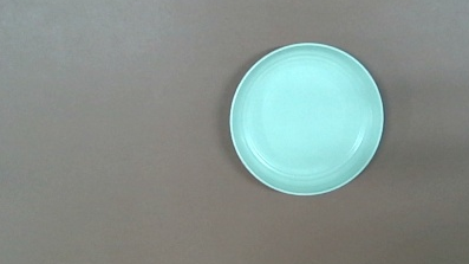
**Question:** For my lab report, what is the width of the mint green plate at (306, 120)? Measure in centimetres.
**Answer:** 19.8

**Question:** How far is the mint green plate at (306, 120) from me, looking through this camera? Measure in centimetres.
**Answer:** 61.4

